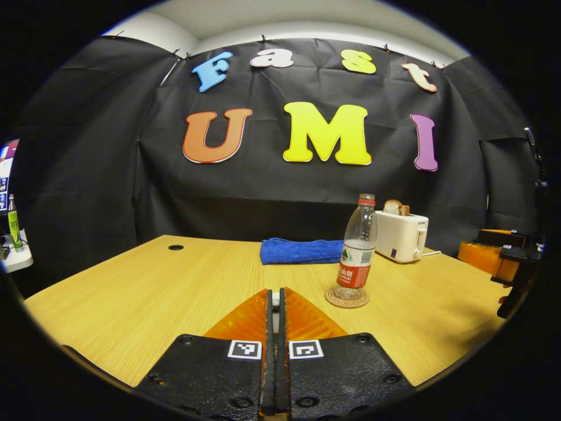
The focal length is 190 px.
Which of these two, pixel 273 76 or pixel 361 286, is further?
pixel 273 76

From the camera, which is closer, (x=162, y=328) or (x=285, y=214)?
(x=162, y=328)

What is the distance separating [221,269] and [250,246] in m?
0.198

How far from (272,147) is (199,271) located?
0.509 meters

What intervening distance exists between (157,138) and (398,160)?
1011mm

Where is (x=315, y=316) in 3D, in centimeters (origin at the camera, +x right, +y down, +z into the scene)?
(2.4, 8.0, 10.3)

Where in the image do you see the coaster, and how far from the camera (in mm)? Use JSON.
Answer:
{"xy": [347, 299], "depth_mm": 279}

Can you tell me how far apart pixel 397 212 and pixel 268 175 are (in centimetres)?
44.9

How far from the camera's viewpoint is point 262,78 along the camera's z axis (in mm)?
638

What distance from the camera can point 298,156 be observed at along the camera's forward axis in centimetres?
61.9

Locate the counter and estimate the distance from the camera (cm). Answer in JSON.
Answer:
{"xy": [152, 292], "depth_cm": 24.5}

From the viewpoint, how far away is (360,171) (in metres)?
0.605

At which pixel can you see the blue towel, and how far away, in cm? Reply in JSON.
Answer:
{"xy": [294, 249], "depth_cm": 52.0}

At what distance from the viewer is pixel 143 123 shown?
59.9cm

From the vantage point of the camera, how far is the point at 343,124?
60.0 cm

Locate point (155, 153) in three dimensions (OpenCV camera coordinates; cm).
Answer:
(-53.3, -28.0, 62.3)

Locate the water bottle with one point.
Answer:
(356, 251)

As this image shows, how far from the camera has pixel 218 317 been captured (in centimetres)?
21.9

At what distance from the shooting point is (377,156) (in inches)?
23.36

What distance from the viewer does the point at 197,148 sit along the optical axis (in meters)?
0.640
